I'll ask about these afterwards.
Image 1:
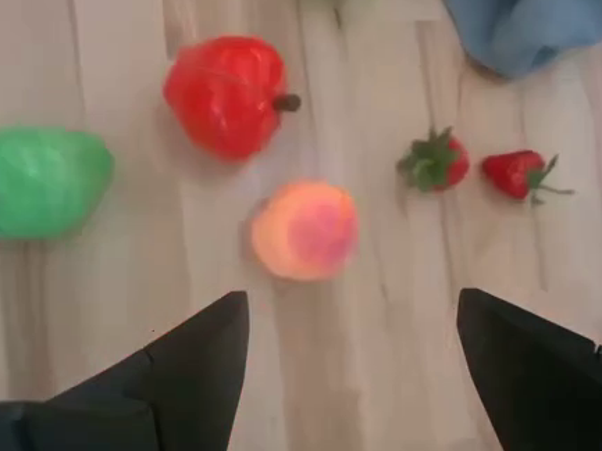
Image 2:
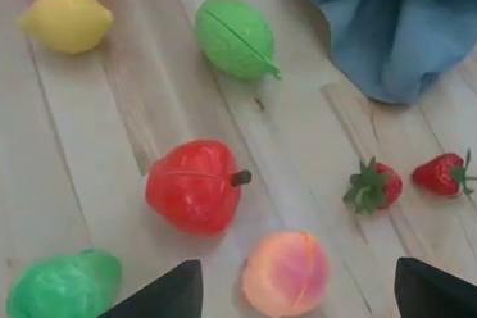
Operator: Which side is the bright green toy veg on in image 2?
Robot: left
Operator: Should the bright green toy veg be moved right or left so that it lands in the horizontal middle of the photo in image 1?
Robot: right
